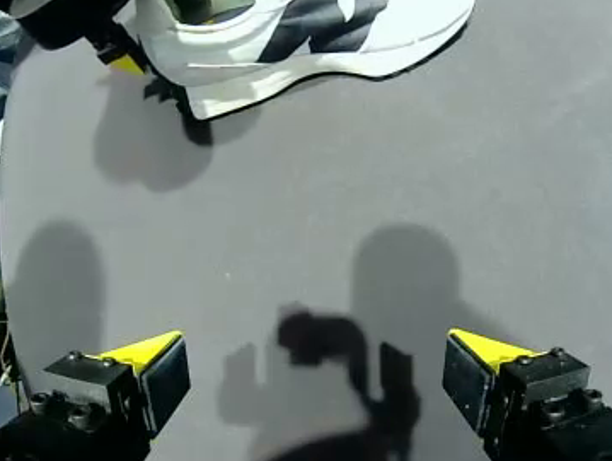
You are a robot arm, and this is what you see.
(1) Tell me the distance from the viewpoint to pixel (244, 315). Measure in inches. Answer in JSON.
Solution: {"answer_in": 9.7}
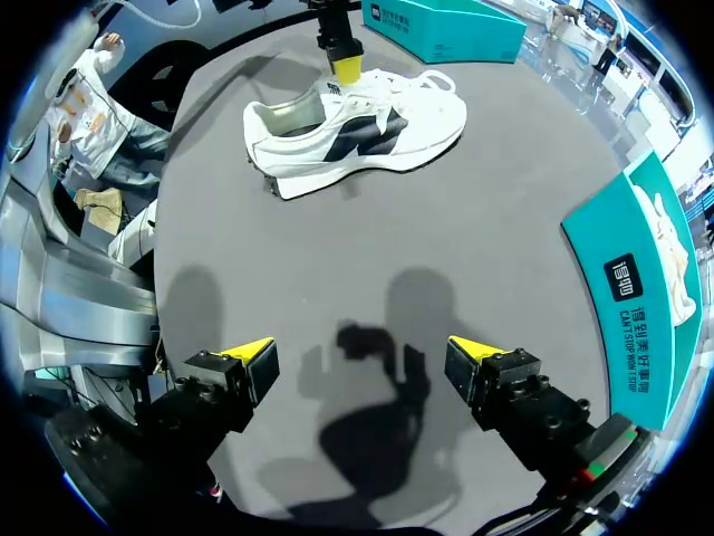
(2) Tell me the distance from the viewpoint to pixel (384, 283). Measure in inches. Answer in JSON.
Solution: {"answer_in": 9.8}
